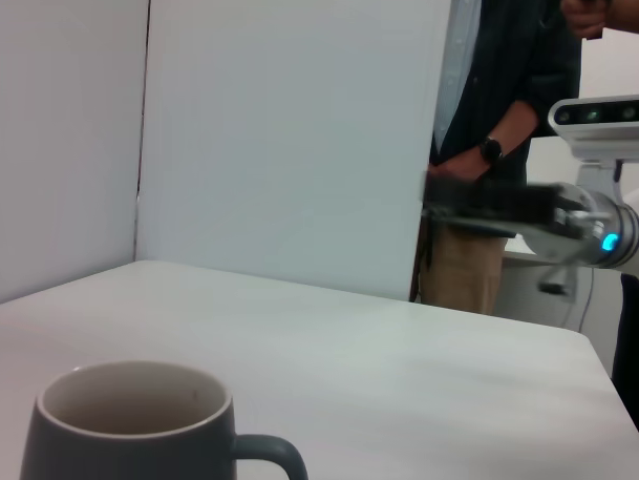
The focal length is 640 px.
Measured from the camera, the surface at column 197, row 273 is 87.0 cm away.
The distance from the camera to the surface at column 141, row 149 is 89.0 cm.
The surface at column 291, row 56 has a depth from the camera of 82.2 cm.
